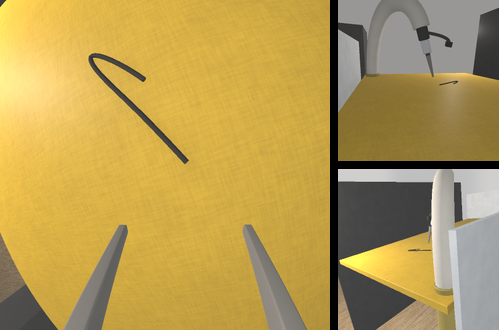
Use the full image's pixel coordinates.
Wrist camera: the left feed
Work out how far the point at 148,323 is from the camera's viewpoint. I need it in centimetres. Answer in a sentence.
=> The z-distance from the camera to the point at 148,323 is 23.5 cm.
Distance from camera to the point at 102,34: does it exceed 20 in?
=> No
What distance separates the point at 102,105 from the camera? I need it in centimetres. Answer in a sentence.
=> Measured from the camera, the point at 102,105 is 20.9 cm away.
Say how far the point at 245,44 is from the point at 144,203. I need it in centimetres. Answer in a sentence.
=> distance from the point at 245,44 to the point at 144,203 is roughly 19.3 cm
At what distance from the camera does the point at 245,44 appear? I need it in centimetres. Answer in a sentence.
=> Relative to the camera, the point at 245,44 sits at a depth of 16.3 cm.
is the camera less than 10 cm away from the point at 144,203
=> No
